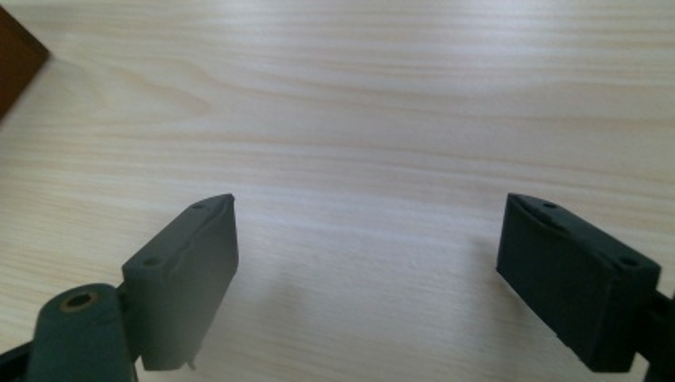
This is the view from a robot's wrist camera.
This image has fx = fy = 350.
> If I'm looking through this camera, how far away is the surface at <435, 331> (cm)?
about 10.5 cm
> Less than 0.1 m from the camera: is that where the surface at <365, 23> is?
no
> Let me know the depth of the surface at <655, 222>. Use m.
about 0.110 m
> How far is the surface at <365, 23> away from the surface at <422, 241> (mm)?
about 111 mm
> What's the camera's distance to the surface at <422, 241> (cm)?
about 11.8 cm
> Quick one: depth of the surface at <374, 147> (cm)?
about 13.6 cm
